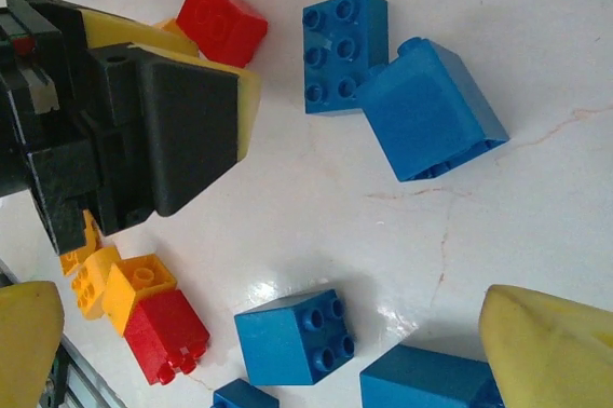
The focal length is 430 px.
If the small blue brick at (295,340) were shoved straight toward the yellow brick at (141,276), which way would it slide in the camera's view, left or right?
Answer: left
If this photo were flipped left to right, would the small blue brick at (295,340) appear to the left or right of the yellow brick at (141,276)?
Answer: left
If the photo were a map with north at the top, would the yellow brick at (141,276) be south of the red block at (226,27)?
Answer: yes
